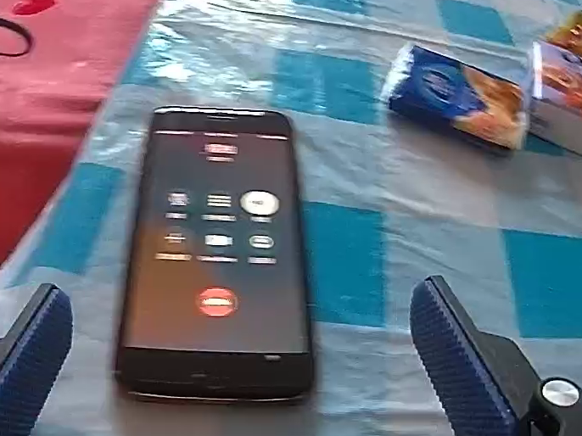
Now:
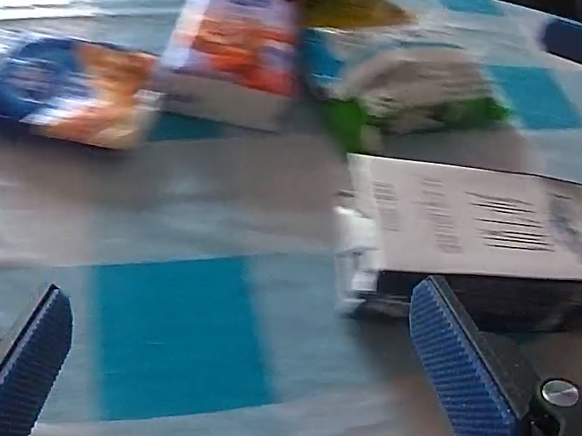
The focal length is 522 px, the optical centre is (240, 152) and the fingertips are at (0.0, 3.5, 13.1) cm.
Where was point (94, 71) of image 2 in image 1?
[478, 89]
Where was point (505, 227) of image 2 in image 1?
out of view
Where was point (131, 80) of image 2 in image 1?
[506, 101]
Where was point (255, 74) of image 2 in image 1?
out of view
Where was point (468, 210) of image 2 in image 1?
out of view
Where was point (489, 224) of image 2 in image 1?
out of view
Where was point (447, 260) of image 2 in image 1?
out of view
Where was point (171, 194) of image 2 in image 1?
[540, 189]
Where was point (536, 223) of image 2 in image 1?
out of view
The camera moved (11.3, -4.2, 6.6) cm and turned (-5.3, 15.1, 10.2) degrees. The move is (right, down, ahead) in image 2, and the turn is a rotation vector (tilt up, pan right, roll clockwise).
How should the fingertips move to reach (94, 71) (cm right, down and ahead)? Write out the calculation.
Match in image 1: (478, 89)
Lens distortion: too large to triangulate
Depth by eye ≈ 22.0 cm
Right of the camera ≈ -6.4 cm
Down from the camera ≈ -3.5 cm
Offset = (right, down, depth) - fingertips = (-6.4, -3.5, 22.0) - (0.0, 3.5, 13.1) = (-6.4, -7.0, 8.9) cm
If I closed now, would that point be between the fingertips? no
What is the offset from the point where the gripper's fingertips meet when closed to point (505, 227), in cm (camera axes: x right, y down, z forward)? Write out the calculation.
Match in image 1: out of view, so can't triangulate
Depth by eye ≈ 16.8 cm
Right of the camera ≈ 9.5 cm
Down from the camera ≈ 2.7 cm
Offset = (right, down, depth) - fingertips = (9.5, 2.7, 16.8) - (0.0, 3.5, 13.1) = (9.5, -0.8, 3.7) cm
If I closed now, would that point be between the fingertips? no
